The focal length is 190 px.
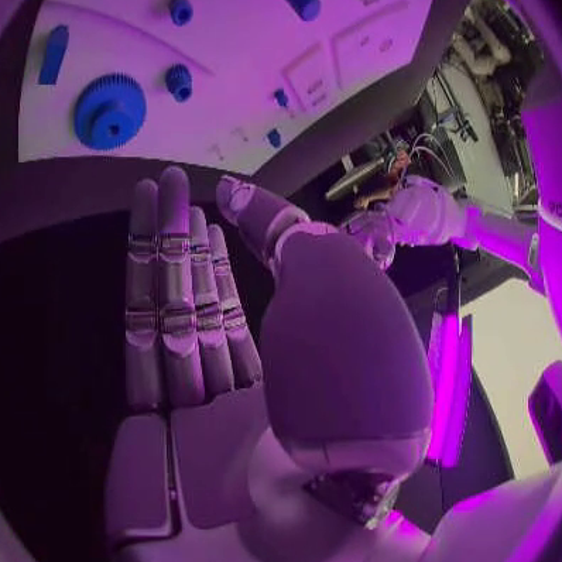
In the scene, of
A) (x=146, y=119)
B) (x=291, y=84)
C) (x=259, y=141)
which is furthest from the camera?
(x=259, y=141)

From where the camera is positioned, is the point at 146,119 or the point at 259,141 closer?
the point at 146,119

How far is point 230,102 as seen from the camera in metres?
0.175

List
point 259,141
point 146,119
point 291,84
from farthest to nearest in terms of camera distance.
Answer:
point 259,141 > point 291,84 > point 146,119

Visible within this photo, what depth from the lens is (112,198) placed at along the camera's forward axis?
18.4 cm

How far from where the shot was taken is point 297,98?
0.727 ft

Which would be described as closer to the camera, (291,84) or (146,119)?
(146,119)

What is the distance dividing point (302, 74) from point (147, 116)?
17.7cm

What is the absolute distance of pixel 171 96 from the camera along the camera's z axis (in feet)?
0.401

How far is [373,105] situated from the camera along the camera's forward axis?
1.102 feet

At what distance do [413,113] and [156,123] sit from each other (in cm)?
77.1

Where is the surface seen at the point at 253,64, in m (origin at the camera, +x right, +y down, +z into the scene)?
(-0.025, -0.174, 0.140)

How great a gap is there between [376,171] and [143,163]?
1.692 meters

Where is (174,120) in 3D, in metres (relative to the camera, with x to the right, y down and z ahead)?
(-0.110, -0.135, 0.150)

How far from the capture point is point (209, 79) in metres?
0.131

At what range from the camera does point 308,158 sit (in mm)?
493

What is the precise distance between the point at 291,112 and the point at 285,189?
421 millimetres

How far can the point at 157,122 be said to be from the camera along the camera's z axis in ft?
0.451

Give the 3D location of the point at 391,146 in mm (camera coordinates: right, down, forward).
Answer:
(828, -783, 1128)

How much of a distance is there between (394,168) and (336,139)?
1.216m

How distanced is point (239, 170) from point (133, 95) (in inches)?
10.44

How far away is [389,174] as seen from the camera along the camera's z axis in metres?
1.377
